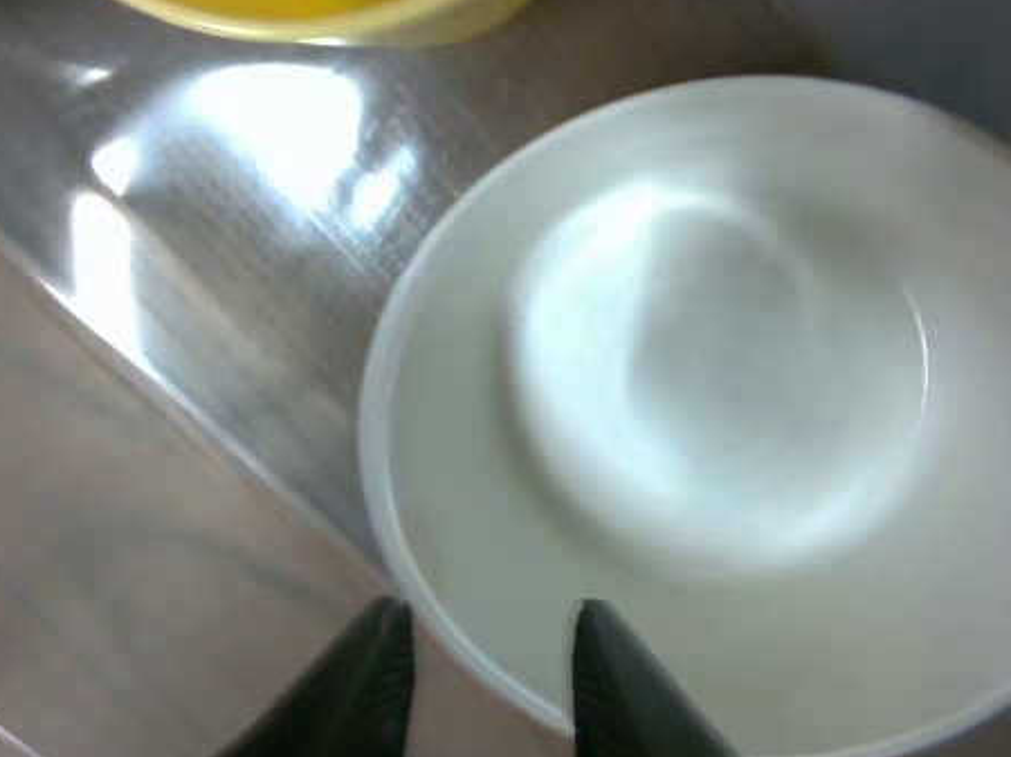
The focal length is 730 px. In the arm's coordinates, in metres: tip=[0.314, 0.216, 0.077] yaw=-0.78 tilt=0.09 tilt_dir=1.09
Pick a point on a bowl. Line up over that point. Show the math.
Bowl: pixel (762, 405)
Going straight down, the gripper lands at: (493, 447)
Gap right in the image ≈ 0.057 m
Gap up in the image ≈ 0.009 m
Image right, in the arm's axes = (cos(yaw), sin(yaw)) = (cos(-0.78), sin(-0.78)) = (0.711, -0.703)
Image up, in the arm's axes = (-sin(yaw), cos(yaw)) = (0.703, 0.711)
Move = gap right × image right + gap up × image up = 0.057 × (0.711, -0.703) + 0.009 × (0.703, 0.711) = (0.047, -0.034) m
New position = tip + move = (0.314, 0.216) + (0.047, -0.034) = (0.361, 0.182) m
Distance to move = √(0.047² + (-0.034)²) = 0.058 m
Lined up before moving (within 0.02 m)? 0.058 ≥ 0.02, so no
